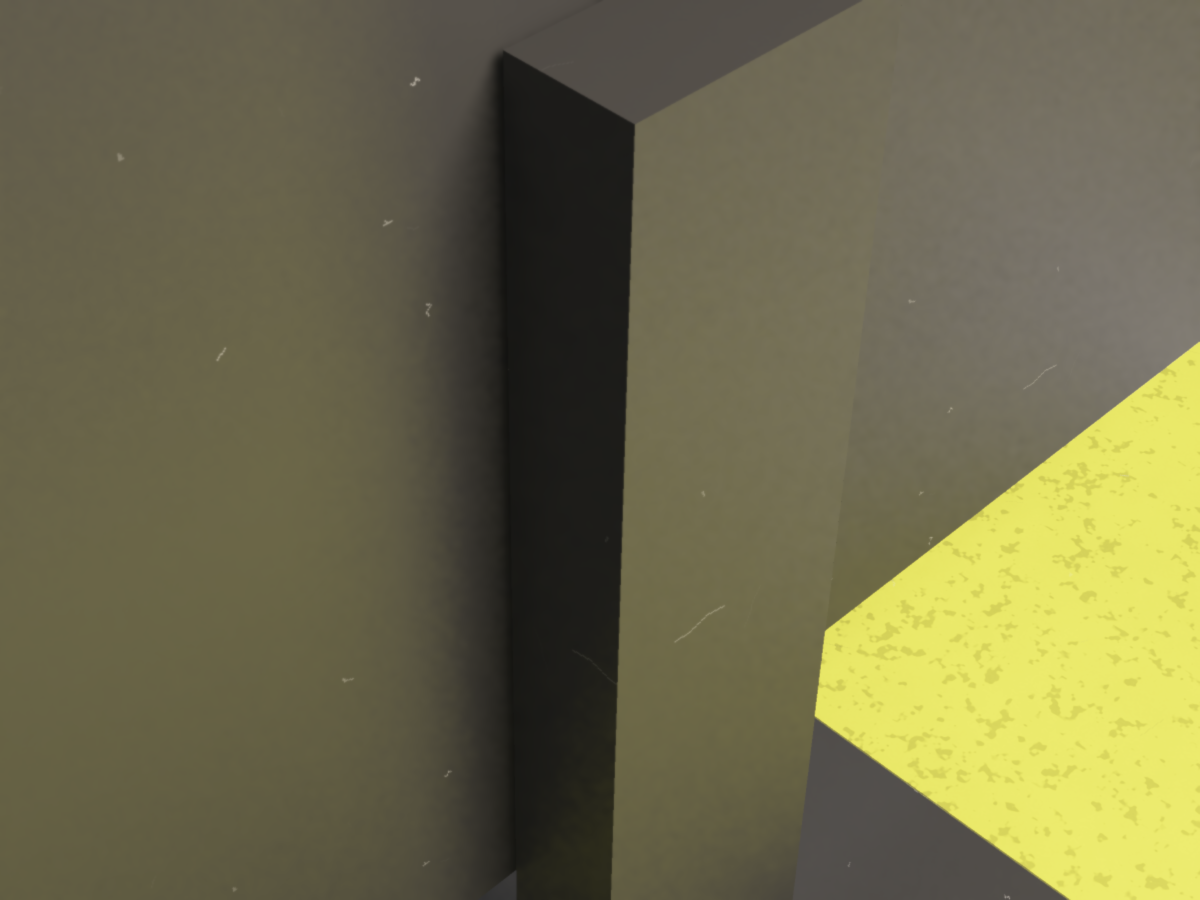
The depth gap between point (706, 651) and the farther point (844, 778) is 18 centimeters.
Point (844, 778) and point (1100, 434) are 17 centimeters apart.
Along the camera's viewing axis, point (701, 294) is 31 centimeters out.
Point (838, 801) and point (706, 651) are 19 centimeters apart.
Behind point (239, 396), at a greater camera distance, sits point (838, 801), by 25 centimeters.
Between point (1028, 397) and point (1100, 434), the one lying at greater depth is point (1100, 434).
